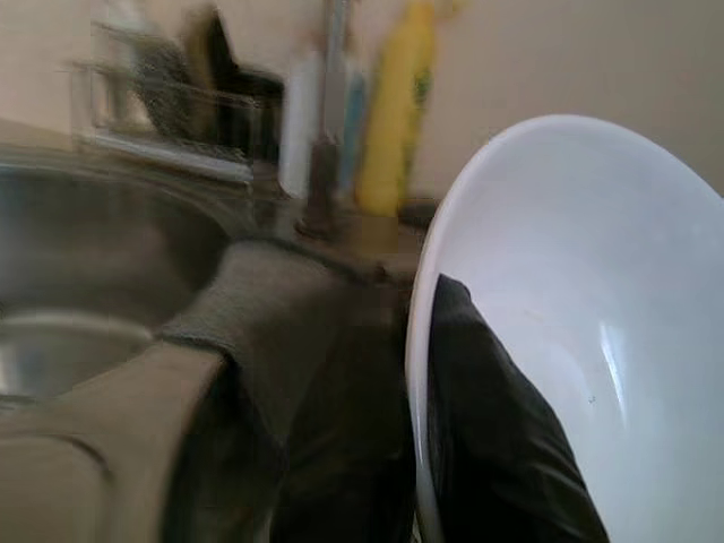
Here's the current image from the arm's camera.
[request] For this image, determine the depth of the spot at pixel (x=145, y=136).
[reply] 45.3 cm
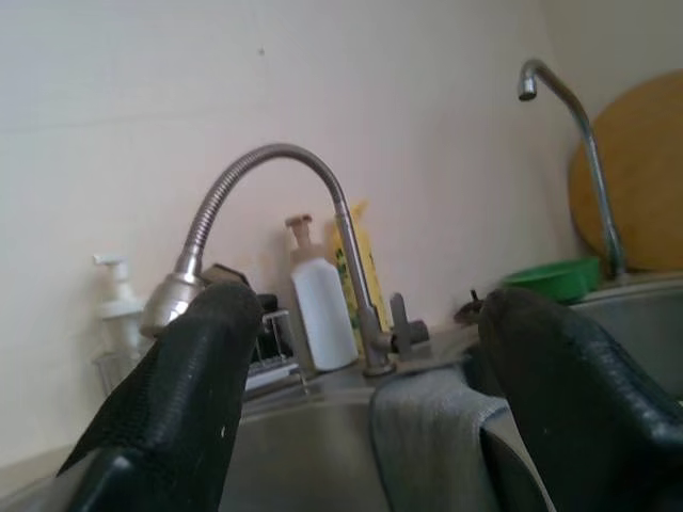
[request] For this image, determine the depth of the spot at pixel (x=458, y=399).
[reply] 35.3 cm
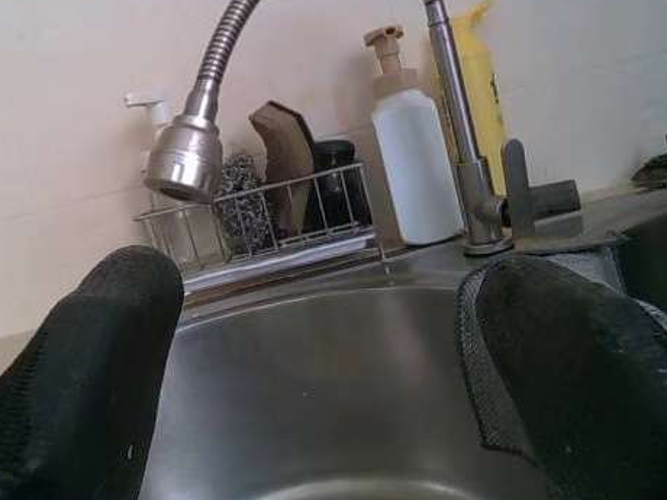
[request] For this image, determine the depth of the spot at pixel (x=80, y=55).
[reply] 53.5 cm
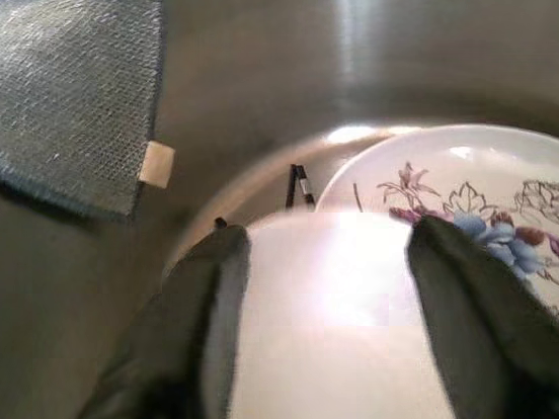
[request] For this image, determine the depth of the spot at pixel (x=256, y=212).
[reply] 28.3 cm
